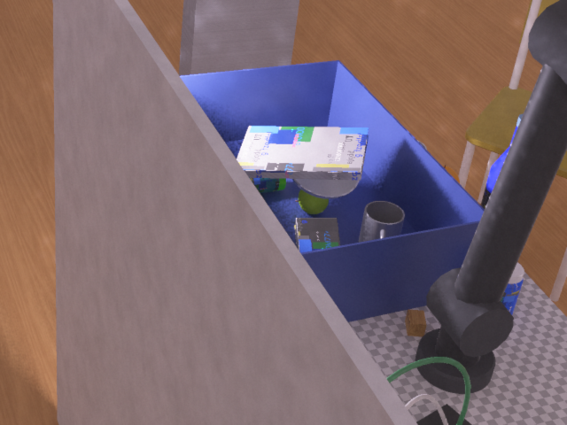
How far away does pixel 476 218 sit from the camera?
1.819 meters

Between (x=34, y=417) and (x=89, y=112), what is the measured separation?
108.9 centimetres

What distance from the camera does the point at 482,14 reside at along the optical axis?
5066 millimetres

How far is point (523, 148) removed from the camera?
1.459 metres

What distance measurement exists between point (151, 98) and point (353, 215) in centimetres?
68.1

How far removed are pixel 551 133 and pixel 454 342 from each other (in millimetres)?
389

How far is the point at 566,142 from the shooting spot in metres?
1.448

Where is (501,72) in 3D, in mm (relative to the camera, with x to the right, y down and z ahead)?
(962, -619, 4564)

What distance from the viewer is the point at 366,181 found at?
2.142 meters

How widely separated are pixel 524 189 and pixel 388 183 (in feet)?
2.038

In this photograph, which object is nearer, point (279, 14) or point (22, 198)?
point (22, 198)

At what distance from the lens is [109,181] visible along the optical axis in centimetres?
175.5

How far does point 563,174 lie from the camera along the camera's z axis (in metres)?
3.032

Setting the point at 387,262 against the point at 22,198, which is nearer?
the point at 387,262

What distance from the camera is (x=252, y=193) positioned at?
46.62 inches

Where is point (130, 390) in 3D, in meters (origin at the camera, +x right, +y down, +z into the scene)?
(-0.270, 0.313, 1.827)
